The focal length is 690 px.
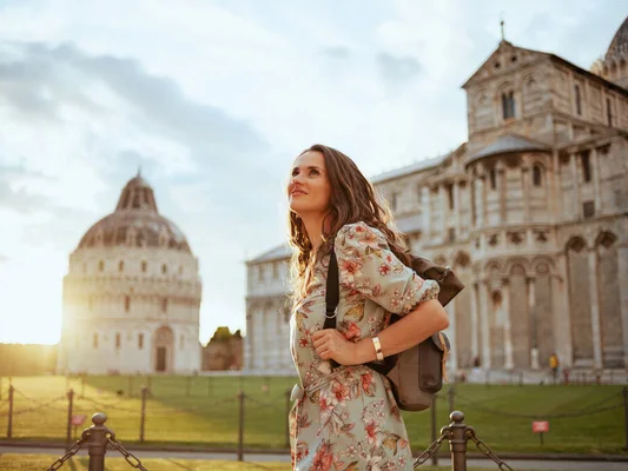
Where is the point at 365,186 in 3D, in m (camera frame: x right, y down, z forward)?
(0.30, -0.29, 4.04)

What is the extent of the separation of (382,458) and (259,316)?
226ft

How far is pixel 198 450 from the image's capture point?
604 inches

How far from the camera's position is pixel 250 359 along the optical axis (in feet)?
231

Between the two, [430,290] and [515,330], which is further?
[515,330]

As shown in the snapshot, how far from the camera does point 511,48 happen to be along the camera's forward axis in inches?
1784

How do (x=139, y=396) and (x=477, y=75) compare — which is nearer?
(x=139, y=396)

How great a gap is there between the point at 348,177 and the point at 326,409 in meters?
1.30

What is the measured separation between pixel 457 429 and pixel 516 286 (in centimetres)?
3614

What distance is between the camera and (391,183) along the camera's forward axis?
65.3m

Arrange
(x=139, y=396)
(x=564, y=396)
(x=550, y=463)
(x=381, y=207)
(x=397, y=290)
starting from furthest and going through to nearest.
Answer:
(x=139, y=396) → (x=564, y=396) → (x=550, y=463) → (x=381, y=207) → (x=397, y=290)

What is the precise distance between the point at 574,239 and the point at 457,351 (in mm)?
10884

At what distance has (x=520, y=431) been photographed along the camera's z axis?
60.4 ft

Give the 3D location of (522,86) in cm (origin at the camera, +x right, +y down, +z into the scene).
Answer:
(1344, -960, 4424)

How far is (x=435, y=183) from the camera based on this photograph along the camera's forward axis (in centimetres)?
4983

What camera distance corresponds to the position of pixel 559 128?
42589 millimetres

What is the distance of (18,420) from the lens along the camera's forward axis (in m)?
16.3

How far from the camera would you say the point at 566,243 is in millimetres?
40935

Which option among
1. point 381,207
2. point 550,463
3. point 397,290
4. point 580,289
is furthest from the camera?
point 580,289

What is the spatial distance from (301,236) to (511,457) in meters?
11.4

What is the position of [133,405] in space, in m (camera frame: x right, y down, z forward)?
(-7.39, 6.98, 28.36)

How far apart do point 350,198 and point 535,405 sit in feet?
70.3

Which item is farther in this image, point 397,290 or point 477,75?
point 477,75
